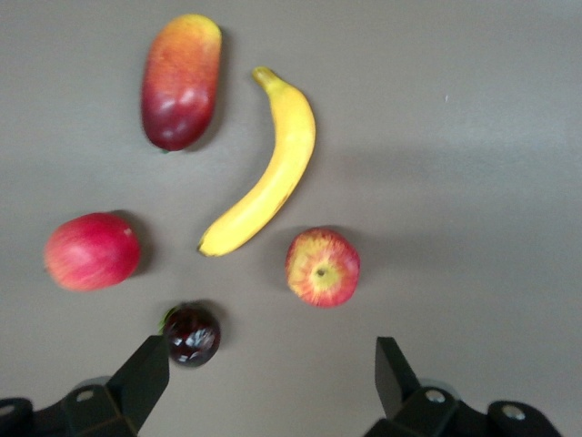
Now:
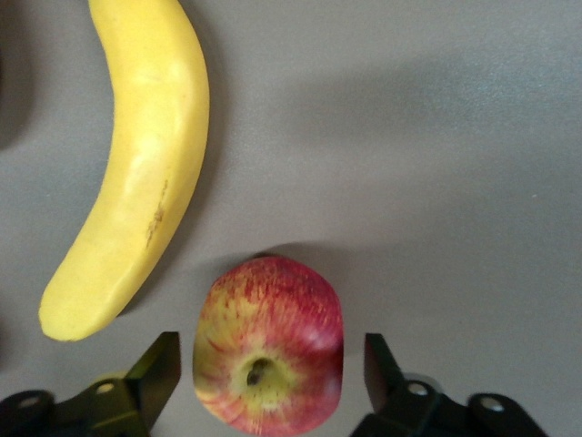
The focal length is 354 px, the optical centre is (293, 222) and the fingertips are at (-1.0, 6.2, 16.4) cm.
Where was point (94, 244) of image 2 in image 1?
[249, 205]
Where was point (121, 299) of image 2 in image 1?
[250, 236]
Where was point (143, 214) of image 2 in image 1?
[278, 196]
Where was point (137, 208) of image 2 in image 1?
[276, 192]
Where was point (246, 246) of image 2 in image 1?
[310, 223]
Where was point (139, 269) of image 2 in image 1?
[264, 223]
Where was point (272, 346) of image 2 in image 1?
[332, 259]
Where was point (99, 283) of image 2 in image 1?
[245, 225]
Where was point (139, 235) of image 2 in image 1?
[273, 205]
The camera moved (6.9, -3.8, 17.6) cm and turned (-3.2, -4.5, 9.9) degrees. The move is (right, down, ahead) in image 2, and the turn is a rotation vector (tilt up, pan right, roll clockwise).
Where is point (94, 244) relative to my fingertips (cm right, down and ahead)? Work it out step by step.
Same point in image 1: (249, 205)
Lens distortion: small
Corrected for the turn = (249, 205) rotated by (3.2, 4.5, -9.9) degrees = (273, 191)
Parallax in x = 273 - 94 = 179 px
Pixels from centre = 273 - 293 = -20 px
Depth = (focal length * move right - pixels from centre * move ahead) / parallax = (354 * 6.9 - (-20) * 17.6) / 179 = (2442.6 - (-352)) / 179 = 2794.6 / 179 = 15.6 cm
Right of the camera = (x - centre x) * depth / focal length = (94 - 293) * 15.6 / 354 = -8.8 cm
Down from the camera = (y - centre y) * depth / focal length = (244 - 222) * 15.6 / 354 = 1.0 cm
Offset = (right, down, depth) - fingertips = (-8.8, 1.0, 15.6) - (-1.0, 6.2, 16.4) = (-7.8, -5.2, -0.8) cm
Would closing now pinch that exact spot? no
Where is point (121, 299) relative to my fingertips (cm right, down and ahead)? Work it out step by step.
Same point in image 1: (250, 236)
Lens distortion: small
Corrected for the turn = (250, 236) rotated by (3.2, 4.5, -9.9) degrees = (279, 221)
Parallax in x = 279 - 121 = 158 px
Pixels from centre = 279 - 293 = -14 px
Depth = (focal length * move right - pixels from centre * move ahead) / parallax = (354 * 6.9 - (-14) * 17.6) / 158 = (2442.6 - (-246.4)) / 158 = 2689 / 158 = 17.0 cm
Right of the camera = (x - centre x) * depth / focal length = (121 - 293) * 17.0 / 354 = -8.3 cm
Down from the camera = (y - centre y) * depth / focal length = (299 - 222) * 17.0 / 354 = 3.7 cm
Offset = (right, down, depth) - fingertips = (-8.3, 3.7, 17.0) - (-1.0, 6.2, 16.4) = (-7.3, -2.5, 0.6) cm
Would closing now pinch that exact spot? no
